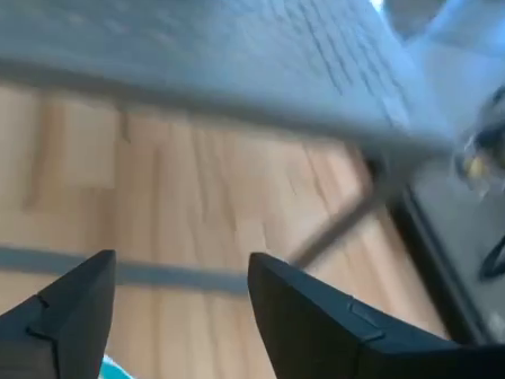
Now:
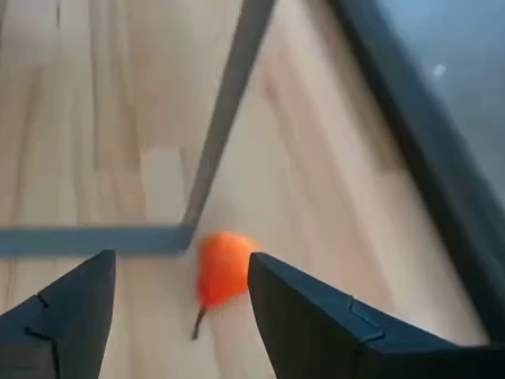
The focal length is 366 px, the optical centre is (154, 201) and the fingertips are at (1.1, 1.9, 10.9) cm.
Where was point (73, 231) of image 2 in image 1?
[196, 272]
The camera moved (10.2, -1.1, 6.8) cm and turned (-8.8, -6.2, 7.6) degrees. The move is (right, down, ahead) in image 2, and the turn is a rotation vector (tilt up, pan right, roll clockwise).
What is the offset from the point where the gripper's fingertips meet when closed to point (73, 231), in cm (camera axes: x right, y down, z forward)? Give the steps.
Match in image 1: (196, 272)
Lens distortion: small
Corrected for the turn = (196, 272) rotated by (8.8, 6.2, -7.6) degrees = (241, 207)
Parallax in x = 241 − 73 = 168 px
Pixels from centre = 241 − 154 = 87 px
Depth = (focal length × move right − pixels from centre × move ahead) / parallax = (366 × 10.2 − 87 × 6.8) / 168 = (3733.2 − 591.6) / 168 = 3141.6 / 168 = 18.7 cm
Right of the camera = (x − centre x) × depth / focal length = (73 − 154) × 18.7 / 366 = -4.1 cm
Down from the camera = (y − centre y) × depth / focal length = (231 − 201) × 18.7 / 366 = 1.5 cm
Offset = (right, down, depth) − fingertips = (-4.1, 1.5, 18.7) − (1.1, 1.9, 10.9) = (-5.2, -0.4, 7.8) cm
Between the fingers? no
